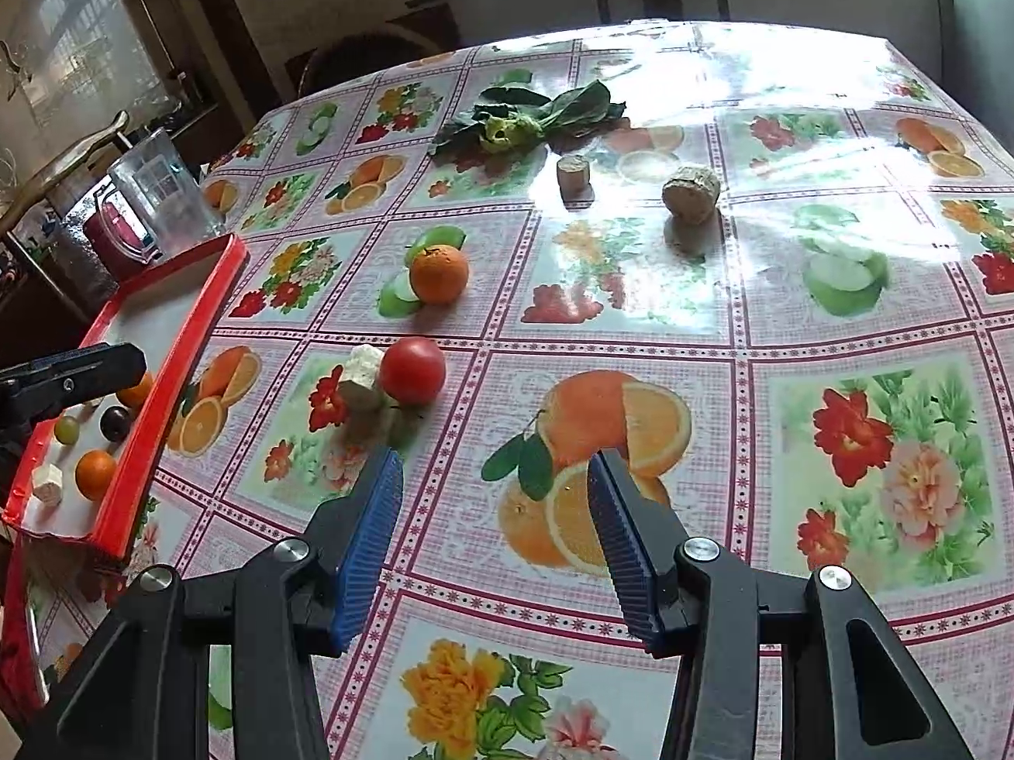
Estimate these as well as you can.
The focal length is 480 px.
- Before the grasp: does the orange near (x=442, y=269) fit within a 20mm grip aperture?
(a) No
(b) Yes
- (a)
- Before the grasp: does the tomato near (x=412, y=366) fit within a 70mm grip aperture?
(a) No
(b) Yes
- (b)
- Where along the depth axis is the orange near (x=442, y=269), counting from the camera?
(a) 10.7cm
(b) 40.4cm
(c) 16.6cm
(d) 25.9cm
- (d)
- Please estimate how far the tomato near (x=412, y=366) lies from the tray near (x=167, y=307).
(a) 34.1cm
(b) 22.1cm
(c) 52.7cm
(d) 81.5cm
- (a)
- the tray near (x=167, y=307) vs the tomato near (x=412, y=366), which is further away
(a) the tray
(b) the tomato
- (a)
